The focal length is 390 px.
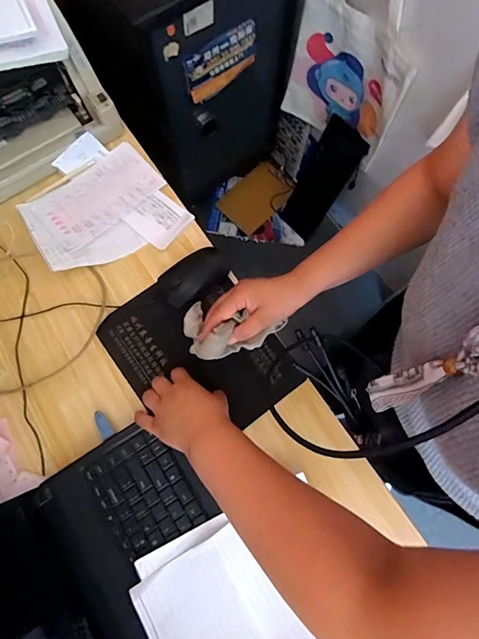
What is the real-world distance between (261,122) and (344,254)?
3.355 feet

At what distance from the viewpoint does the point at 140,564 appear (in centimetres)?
46.6

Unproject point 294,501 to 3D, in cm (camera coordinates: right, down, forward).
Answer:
(4.6, 15.1, 33.2)

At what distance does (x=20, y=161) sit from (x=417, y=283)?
0.60 m

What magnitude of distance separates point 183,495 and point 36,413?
227 millimetres

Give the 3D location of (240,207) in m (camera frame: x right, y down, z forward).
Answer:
(0.006, -0.434, 1.462)

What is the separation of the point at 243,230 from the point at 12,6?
101.6 centimetres

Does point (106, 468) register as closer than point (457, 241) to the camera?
No

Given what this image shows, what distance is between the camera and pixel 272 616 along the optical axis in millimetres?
445

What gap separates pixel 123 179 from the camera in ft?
2.04

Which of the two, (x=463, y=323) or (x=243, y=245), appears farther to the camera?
(x=243, y=245)

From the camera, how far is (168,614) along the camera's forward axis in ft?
1.48

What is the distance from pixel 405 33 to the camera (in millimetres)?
758

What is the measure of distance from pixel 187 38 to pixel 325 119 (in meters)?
0.49

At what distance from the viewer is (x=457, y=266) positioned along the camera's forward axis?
10.43 inches

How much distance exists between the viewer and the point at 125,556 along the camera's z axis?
1.541ft

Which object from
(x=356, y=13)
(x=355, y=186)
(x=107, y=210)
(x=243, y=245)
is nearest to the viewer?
(x=107, y=210)

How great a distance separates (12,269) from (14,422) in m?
0.22

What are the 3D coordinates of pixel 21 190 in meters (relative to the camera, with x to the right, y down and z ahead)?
(-0.352, -0.210, 0.614)

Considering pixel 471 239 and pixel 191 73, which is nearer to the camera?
pixel 471 239

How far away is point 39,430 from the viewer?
0.52m

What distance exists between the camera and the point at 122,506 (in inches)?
19.10

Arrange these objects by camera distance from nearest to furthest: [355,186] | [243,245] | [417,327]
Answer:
[417,327] → [355,186] → [243,245]
